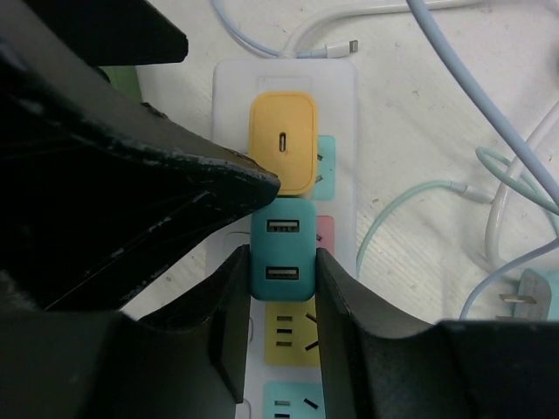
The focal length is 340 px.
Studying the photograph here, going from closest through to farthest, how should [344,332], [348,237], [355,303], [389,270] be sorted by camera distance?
[344,332]
[355,303]
[348,237]
[389,270]

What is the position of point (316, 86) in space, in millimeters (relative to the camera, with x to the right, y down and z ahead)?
(16, -67, 180)

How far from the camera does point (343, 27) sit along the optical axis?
0.213m

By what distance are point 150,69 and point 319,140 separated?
0.127m

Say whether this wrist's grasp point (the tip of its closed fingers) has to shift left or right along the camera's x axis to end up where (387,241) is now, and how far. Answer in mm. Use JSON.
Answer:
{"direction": "right", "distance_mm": 60}

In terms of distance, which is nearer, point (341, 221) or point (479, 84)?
point (341, 221)

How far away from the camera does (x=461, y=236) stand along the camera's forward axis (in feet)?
0.649

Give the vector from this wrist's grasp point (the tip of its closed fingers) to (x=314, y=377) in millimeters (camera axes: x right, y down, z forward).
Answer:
(15, 62, 19)

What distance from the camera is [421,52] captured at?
0.682ft

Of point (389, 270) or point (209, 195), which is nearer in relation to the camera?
point (209, 195)

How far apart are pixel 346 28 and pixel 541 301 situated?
0.613 feet

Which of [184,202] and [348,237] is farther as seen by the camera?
[348,237]

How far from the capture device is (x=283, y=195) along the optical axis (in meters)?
0.136

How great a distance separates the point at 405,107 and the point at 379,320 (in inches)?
6.52

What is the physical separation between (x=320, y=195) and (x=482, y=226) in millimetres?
100

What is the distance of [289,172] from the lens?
5.32 inches

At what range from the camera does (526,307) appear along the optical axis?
0.176 meters

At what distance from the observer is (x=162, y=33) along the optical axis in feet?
0.485

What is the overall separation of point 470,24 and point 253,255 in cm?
19.6

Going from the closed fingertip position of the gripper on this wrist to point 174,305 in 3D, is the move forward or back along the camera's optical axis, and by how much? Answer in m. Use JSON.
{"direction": "back", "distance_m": 0.066}

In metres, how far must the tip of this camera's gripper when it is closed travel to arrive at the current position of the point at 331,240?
0.034

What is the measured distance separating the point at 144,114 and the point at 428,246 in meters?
0.176

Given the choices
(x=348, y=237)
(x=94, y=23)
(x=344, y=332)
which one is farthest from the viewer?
(x=348, y=237)

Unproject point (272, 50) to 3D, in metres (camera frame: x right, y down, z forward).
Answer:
(-0.009, -0.104, 0.215)

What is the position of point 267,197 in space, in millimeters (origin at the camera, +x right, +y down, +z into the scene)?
(-7, -6, 121)

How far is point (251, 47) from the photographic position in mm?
216

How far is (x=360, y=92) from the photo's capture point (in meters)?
0.209
